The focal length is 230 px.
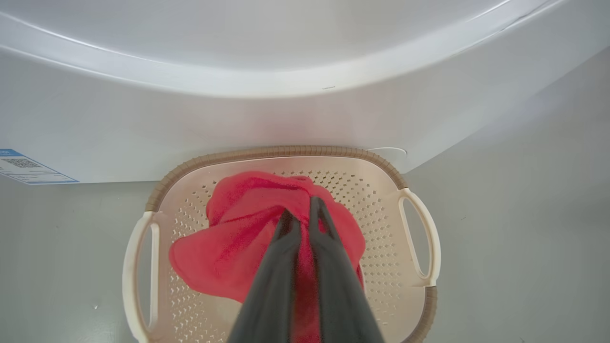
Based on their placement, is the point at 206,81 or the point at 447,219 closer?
the point at 206,81

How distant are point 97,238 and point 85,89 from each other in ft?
0.879

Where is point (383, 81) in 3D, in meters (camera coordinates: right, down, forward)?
(0.064, -0.068, 0.184)

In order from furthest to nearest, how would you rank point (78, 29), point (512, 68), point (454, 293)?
1. point (454, 293)
2. point (512, 68)
3. point (78, 29)

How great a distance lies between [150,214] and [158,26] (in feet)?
0.601

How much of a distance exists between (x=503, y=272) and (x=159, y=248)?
0.609 meters

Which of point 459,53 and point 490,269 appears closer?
point 459,53

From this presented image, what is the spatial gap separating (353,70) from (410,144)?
6.37 inches

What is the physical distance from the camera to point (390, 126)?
24.9cm

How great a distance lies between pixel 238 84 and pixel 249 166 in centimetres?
11.4

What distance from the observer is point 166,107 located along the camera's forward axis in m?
0.183

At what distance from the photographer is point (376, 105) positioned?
0.691 feet

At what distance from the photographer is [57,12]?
116 mm

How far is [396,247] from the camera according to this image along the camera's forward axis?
10.73 inches

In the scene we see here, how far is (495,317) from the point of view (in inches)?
16.32

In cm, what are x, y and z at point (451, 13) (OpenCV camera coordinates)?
(9.5, -9.9, 14.3)

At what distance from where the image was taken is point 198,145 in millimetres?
246

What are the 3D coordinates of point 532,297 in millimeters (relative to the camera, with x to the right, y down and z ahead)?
(468, 270, 444)

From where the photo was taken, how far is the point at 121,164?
0.895ft

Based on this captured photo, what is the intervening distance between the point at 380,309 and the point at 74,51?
0.365m

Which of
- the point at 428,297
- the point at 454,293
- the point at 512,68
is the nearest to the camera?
the point at 512,68

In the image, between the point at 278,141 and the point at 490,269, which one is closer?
the point at 278,141

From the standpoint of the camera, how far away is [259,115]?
0.688 feet
